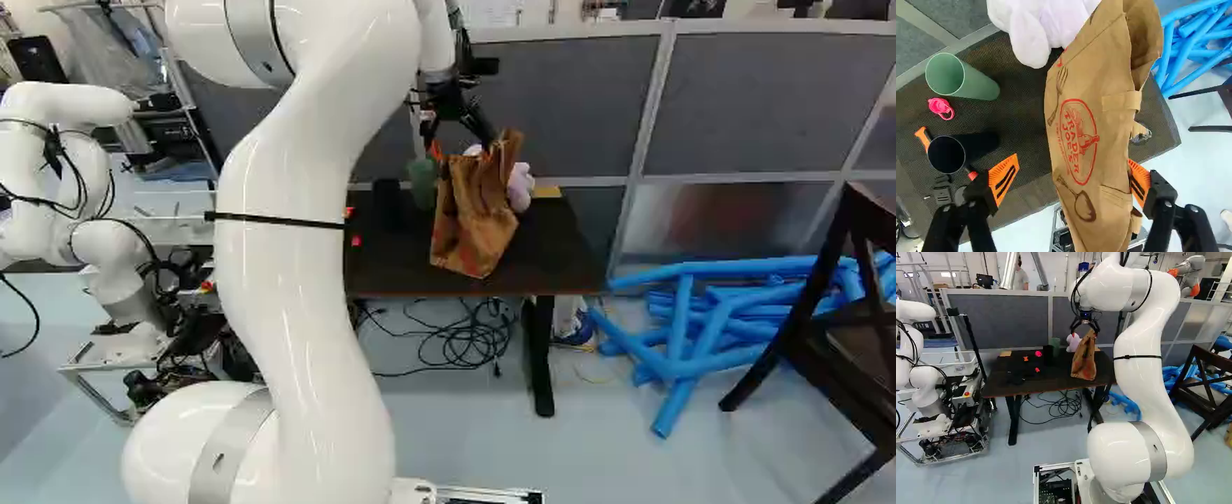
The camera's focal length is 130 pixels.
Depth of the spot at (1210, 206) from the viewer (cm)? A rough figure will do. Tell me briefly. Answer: The camera depth at the spot at (1210, 206) is 121 cm.
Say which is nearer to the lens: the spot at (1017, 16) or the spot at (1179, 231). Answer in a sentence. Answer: Weighing the spot at (1017, 16) against the spot at (1179, 231) for camera distance, the nearer is the spot at (1179, 231).
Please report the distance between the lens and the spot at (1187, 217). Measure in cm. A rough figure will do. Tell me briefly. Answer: The spot at (1187, 217) is at a depth of 10 cm.
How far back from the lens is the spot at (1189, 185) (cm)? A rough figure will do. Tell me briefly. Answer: The camera depth at the spot at (1189, 185) is 118 cm.
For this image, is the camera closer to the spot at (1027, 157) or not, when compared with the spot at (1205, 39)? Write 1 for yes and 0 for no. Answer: 1
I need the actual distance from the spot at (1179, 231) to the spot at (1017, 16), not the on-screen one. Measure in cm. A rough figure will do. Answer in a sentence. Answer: The spot at (1179, 231) and the spot at (1017, 16) sit about 40 cm from each other.
